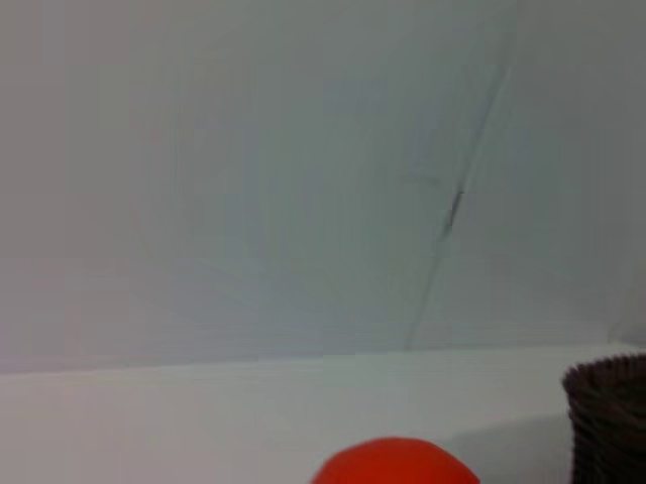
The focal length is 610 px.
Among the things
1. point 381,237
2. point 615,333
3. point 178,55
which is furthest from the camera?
point 615,333

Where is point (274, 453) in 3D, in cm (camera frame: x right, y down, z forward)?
(-3.0, 14.8, 43.7)

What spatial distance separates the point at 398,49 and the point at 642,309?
1.798 ft

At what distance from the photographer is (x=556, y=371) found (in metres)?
0.678

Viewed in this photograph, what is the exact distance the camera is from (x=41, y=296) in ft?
1.393

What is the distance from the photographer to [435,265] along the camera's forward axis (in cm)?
57.9

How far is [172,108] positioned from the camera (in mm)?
409

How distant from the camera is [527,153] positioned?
0.577 meters

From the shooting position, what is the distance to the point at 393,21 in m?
0.455

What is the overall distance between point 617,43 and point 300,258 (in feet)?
1.214

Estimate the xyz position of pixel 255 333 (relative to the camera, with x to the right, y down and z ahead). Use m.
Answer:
(-0.052, 0.076, 0.528)

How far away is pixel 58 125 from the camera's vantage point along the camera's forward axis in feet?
1.241

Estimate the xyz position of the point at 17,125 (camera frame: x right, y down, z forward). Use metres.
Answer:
(-0.176, -0.070, 0.366)

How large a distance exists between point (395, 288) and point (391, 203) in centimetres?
9.1

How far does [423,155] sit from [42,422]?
1.148 ft

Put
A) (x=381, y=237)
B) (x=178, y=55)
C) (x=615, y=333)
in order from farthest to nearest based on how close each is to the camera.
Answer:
(x=615, y=333)
(x=381, y=237)
(x=178, y=55)

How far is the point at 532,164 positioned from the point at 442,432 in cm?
26.3

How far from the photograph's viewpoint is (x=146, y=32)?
37.5 centimetres

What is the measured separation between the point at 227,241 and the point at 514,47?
286 millimetres

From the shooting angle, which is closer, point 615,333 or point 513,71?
point 513,71

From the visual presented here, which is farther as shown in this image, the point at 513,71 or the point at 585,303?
the point at 585,303

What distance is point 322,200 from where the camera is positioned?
495 millimetres

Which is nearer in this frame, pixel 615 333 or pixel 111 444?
pixel 111 444
